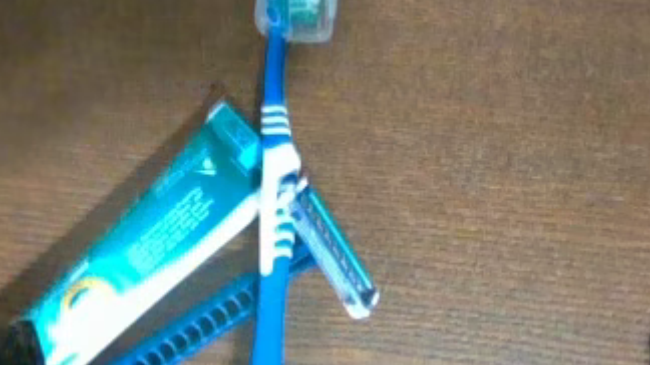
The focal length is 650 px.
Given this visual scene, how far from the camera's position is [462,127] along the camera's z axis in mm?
218

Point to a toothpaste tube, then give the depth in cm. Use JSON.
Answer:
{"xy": [153, 247], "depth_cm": 19.3}

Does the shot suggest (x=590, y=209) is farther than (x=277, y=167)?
Yes

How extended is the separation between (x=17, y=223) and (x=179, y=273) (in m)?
0.056

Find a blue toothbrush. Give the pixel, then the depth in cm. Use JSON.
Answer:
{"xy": [271, 161], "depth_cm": 19.6}

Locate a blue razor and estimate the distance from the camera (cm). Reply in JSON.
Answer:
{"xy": [334, 251], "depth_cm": 19.5}

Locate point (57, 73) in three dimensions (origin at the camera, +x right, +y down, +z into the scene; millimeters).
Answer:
(-88, -36, 211)

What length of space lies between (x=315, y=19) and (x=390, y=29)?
31 millimetres

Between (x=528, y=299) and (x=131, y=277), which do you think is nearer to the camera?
(x=131, y=277)

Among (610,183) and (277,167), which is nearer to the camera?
(277,167)

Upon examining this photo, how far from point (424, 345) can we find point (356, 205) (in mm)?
49

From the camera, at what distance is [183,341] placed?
198 millimetres

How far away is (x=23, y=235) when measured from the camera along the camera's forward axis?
20.6 cm

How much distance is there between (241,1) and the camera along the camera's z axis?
0.217 meters

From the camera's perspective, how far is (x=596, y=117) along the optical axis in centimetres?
22.2

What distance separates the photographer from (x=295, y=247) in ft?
0.656

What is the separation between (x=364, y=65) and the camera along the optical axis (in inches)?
8.57

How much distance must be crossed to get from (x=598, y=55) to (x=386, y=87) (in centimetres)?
7.6

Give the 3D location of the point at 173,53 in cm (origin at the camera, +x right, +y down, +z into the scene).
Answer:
(-5.0, -4.3, 21.4)

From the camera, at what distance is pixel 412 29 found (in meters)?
0.220
